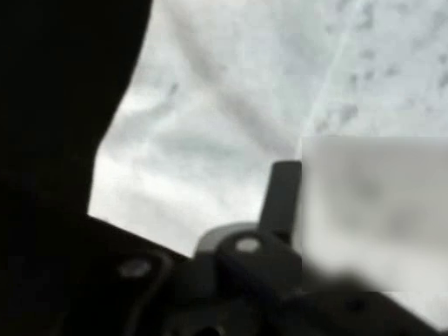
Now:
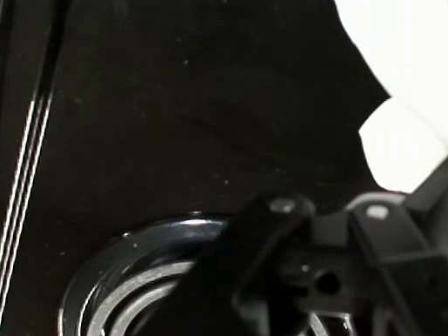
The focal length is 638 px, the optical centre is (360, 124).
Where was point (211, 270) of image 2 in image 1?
on the gripper
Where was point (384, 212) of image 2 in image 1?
on the gripper
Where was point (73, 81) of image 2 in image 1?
out of view
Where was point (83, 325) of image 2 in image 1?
out of view
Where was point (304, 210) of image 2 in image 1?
on the gripper
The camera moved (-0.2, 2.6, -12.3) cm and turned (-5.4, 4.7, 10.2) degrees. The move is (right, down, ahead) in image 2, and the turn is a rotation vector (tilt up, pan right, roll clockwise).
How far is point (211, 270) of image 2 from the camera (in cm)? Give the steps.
Match in image 1: it moves with the camera, so can't triangulate
Estimated depth ≈ 10.6 cm
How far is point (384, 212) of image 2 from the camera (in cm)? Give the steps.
Match in image 1: it moves with the camera, so can't triangulate
Estimated depth ≈ 12.3 cm
